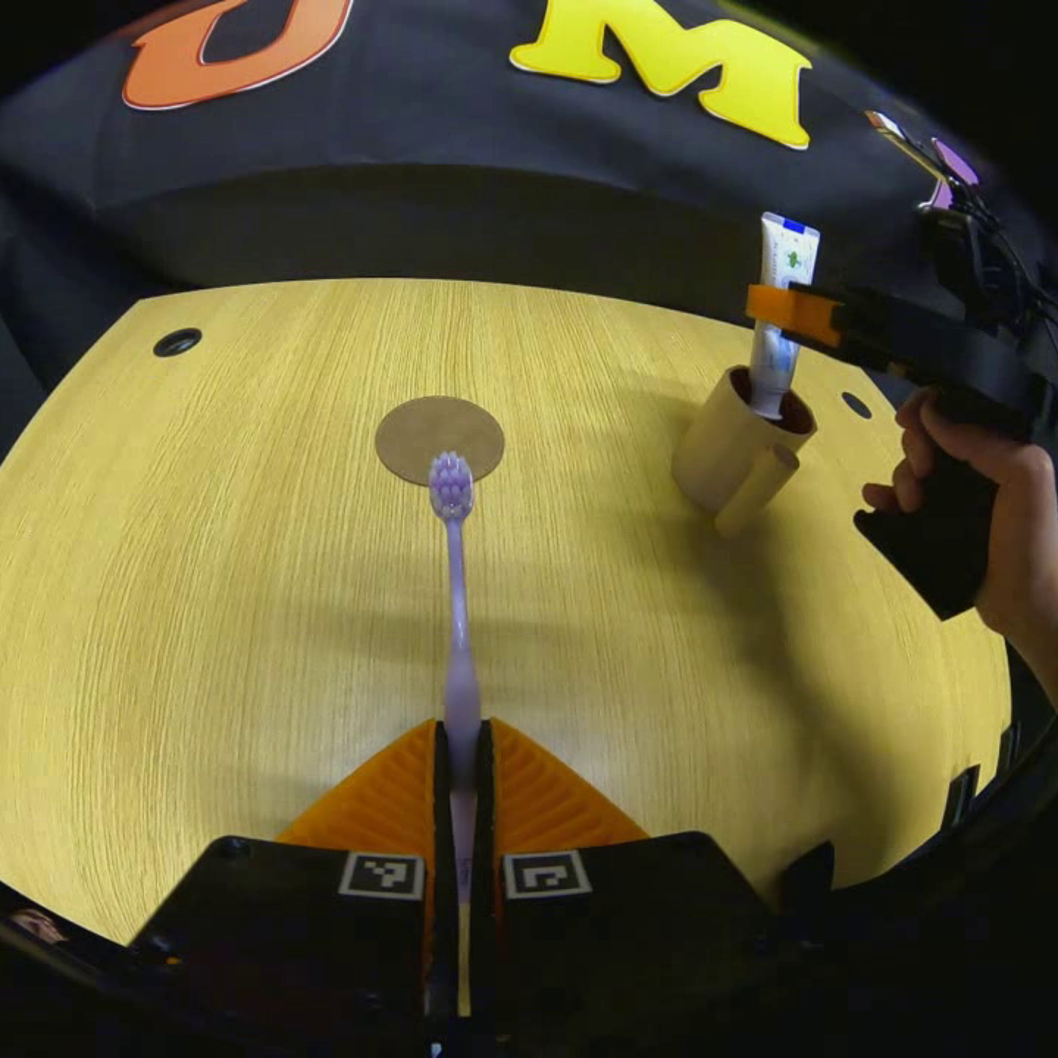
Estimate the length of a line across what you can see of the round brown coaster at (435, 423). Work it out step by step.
Actual size: about 9.5 cm
Edge pixels: (375, 446), (502, 432)
Size in pixels = sqrt((502 - 375)^2 + (446 - 432)^2) = 128 px
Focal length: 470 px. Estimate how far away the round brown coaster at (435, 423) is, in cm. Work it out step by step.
Depth = focal length * actual size / size in pixels = 470 * 9.5 / 128 = 34.9 cm
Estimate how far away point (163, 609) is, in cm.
23.2
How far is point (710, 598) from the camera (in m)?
0.278
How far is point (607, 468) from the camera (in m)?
0.333
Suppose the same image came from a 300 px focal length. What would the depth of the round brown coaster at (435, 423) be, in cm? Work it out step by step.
Depth = focal length * actual size / size in pixels = 300 * 9.5 / 128 = 22.3 cm
